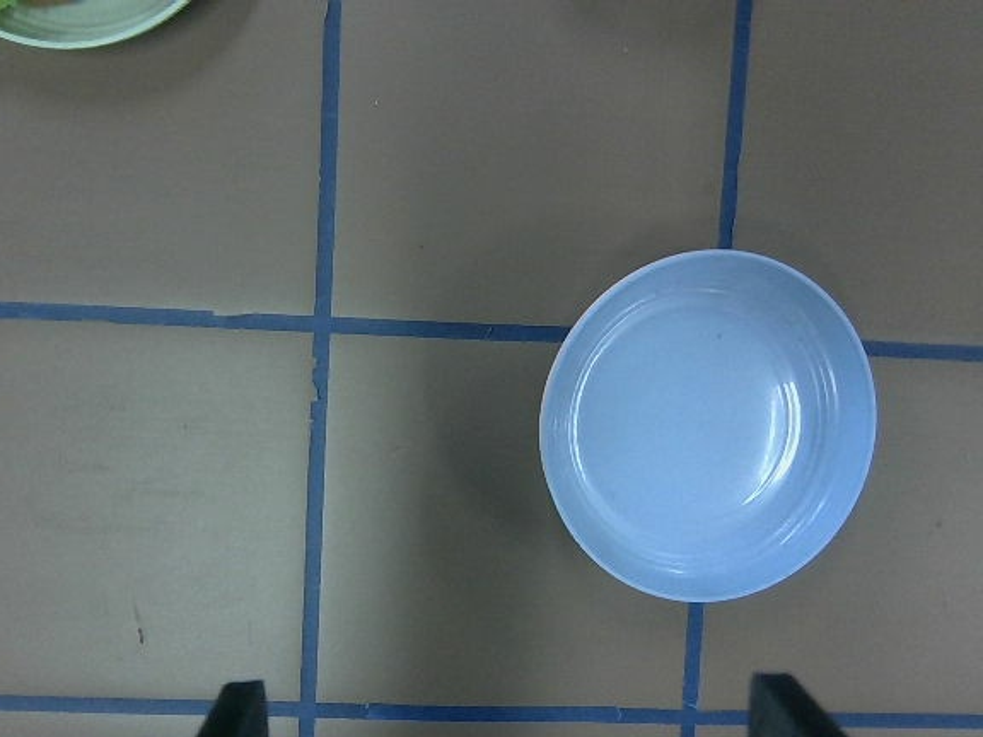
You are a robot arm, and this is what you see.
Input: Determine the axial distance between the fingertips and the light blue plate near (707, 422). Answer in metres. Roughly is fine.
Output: 0.33
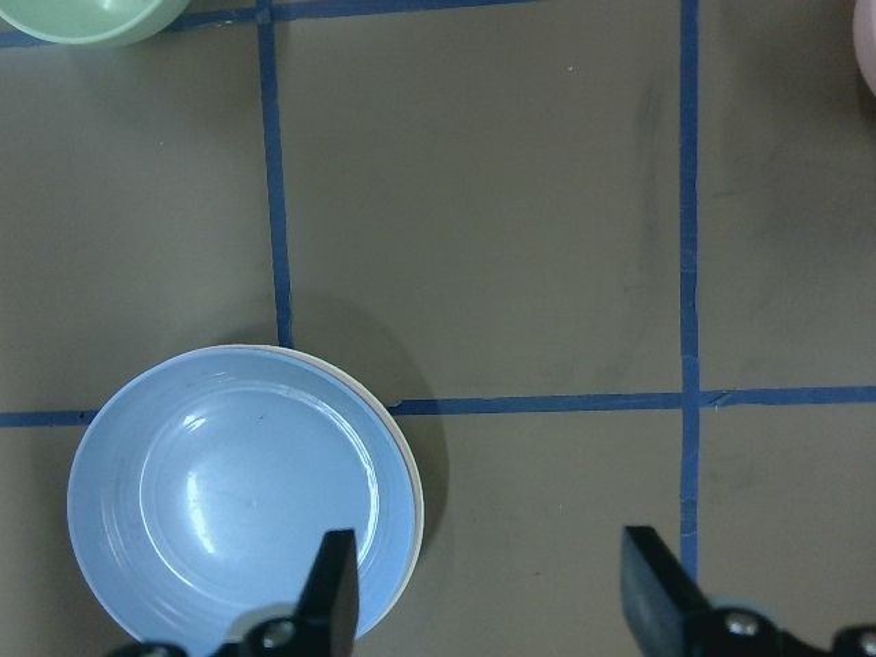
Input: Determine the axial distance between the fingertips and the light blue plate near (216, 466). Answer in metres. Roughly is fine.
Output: 0.24
